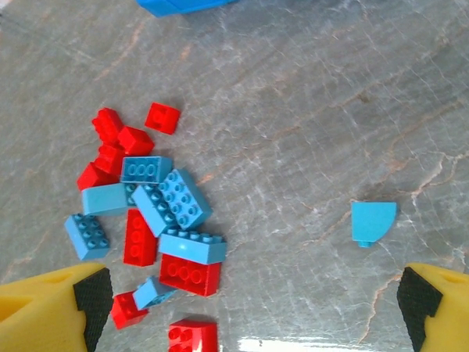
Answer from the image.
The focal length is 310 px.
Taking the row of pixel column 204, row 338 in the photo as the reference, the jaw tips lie above it.
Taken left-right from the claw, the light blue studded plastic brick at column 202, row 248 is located 5 cm left.
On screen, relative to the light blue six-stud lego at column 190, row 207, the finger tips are lower.
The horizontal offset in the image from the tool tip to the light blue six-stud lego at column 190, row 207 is 7 cm left.
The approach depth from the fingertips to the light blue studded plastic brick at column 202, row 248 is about 16 cm.
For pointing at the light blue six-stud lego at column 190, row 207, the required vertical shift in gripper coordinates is down.
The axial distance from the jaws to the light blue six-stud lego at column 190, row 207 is 20 cm.
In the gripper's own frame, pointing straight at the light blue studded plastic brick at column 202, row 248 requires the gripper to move down.
